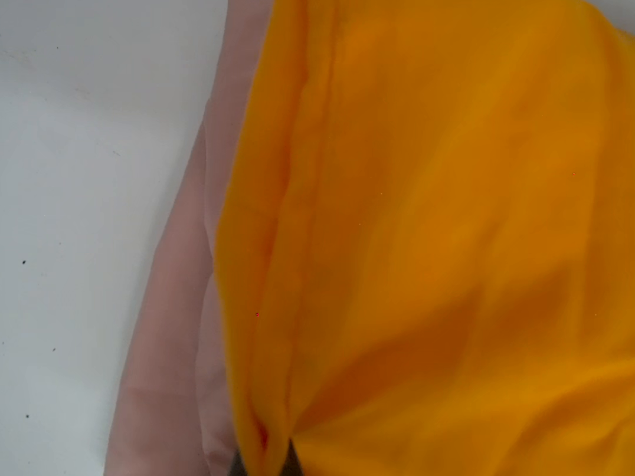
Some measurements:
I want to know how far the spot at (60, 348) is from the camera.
Roughly 20.3 cm from the viewpoint.
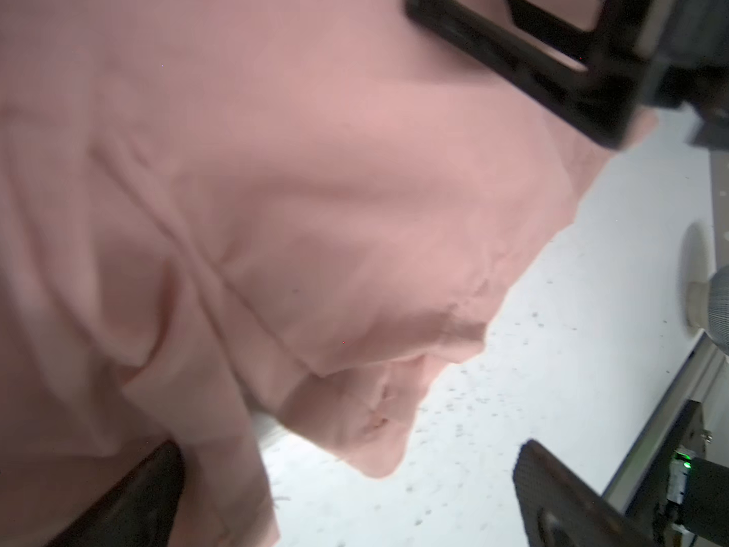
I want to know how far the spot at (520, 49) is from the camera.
Roughly 9.9 cm from the viewpoint.
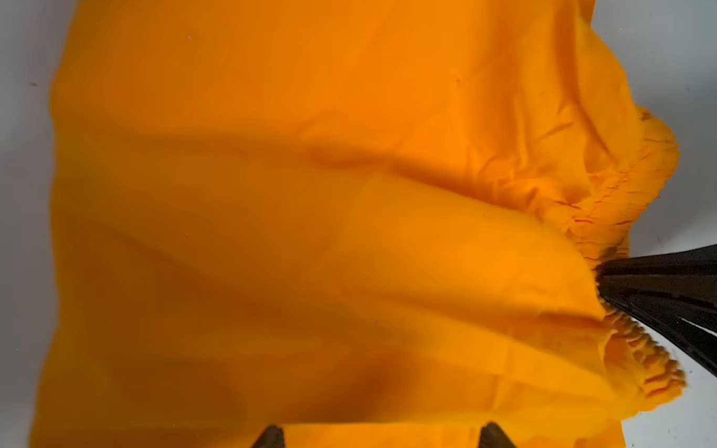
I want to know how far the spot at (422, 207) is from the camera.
Roughly 13.4 cm from the viewpoint.
